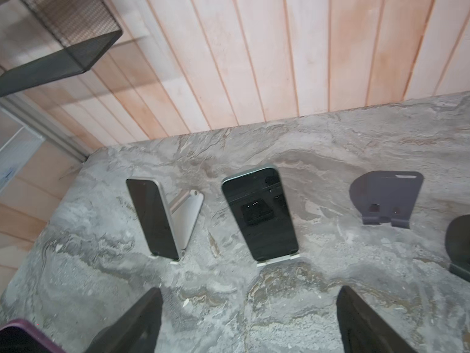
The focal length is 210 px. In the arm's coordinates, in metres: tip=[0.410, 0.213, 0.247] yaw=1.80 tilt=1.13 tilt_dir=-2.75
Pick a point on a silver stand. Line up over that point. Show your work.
Silver stand: pixel (188, 217)
Where the gripper would land: (302, 326)
Error right in the picture: about -0.194 m
Error up in the picture: about 0.176 m
Picture right, in the arm's axes = (cos(yaw), sin(yaw)) = (cos(1.80), sin(1.80)) = (-0.227, 0.974)
Picture up, in the arm's axes = (-sin(yaw), cos(yaw)) = (-0.974, -0.227)
Move = error right * picture right + error up * picture up = -0.194 * (-0.227, 0.974) + 0.176 * (-0.974, -0.227) = (-0.127, -0.229) m
Target = tip + move = (0.410, 0.213) + (-0.127, -0.229) = (0.283, -0.016) m
Distance to move = sqrt((-0.127)^2 + (-0.229)^2) = 0.262 m
Lined up already (within 0.02 m)? 0.262 >= 0.02, so no
